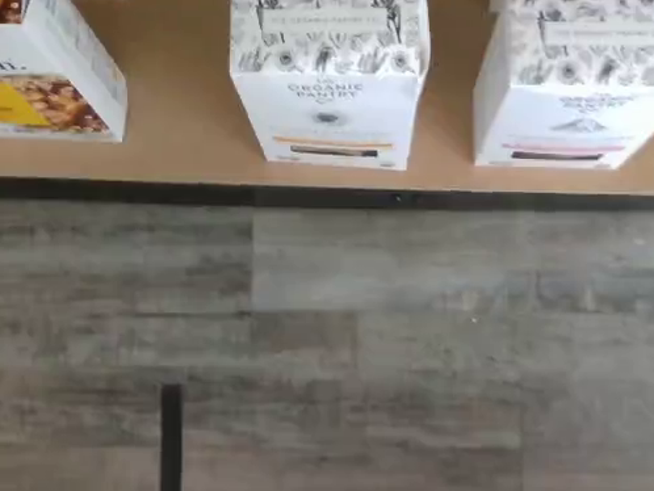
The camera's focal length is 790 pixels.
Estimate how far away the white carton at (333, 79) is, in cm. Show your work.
Physical span: about 12.1 cm
Edge pixels: (233, 79), (424, 79)
Span in pixels = 424 - 233 = 191 px
Depth = focal length * physical span / span in pixels = 790 * 12.1 / 191 = 50.0 cm
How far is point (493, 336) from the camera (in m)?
0.73
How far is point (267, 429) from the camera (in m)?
0.72
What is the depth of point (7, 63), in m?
0.53
